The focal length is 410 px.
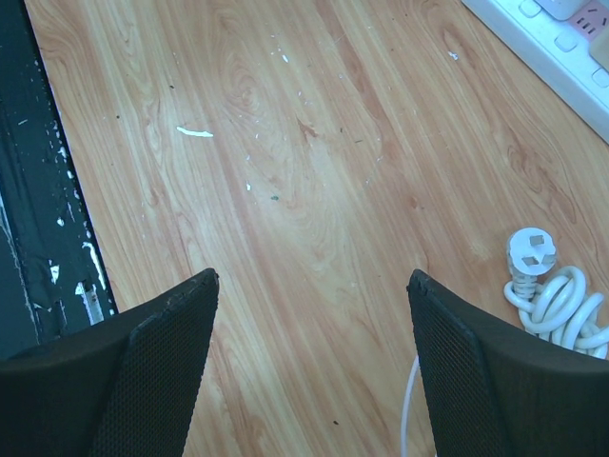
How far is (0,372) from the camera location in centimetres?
5.5

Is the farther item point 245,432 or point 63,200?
point 63,200

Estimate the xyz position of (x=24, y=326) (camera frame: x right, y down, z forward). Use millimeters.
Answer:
(-230, 80, 348)

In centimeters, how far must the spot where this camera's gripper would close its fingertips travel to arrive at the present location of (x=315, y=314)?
18.9

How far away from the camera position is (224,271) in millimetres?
344

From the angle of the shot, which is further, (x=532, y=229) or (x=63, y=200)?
(x=63, y=200)

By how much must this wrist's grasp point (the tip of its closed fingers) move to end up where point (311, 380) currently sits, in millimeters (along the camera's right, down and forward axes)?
(3, 100, 172)

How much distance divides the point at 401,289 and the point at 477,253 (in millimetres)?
70

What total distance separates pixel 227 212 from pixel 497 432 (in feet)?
0.998

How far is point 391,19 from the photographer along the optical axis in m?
0.374

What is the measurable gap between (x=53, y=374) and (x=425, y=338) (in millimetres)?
96

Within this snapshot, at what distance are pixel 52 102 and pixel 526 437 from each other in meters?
0.448

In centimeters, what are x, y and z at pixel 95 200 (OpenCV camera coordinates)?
(-18.2, -2.5, 36.7)

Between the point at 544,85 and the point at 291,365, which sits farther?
the point at 544,85

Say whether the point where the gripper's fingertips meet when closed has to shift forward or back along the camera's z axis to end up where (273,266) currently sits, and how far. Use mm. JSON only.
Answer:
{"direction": "forward", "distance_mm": 192}

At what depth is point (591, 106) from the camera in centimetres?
32.0

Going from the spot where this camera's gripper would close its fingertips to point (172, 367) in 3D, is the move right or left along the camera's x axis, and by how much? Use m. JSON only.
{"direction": "left", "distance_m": 0.038}

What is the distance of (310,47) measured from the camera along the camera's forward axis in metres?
0.376

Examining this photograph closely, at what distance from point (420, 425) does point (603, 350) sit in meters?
0.140

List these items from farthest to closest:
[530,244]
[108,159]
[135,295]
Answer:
[108,159] → [135,295] → [530,244]

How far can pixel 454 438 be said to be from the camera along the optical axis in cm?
9.6

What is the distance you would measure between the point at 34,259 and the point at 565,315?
420mm

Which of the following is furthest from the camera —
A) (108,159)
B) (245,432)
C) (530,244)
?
(108,159)

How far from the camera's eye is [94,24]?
1.317 feet

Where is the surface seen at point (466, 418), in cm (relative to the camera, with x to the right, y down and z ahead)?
(3.5, 4.1, 8.6)

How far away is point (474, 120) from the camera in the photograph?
34.9 centimetres

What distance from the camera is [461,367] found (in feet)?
0.292
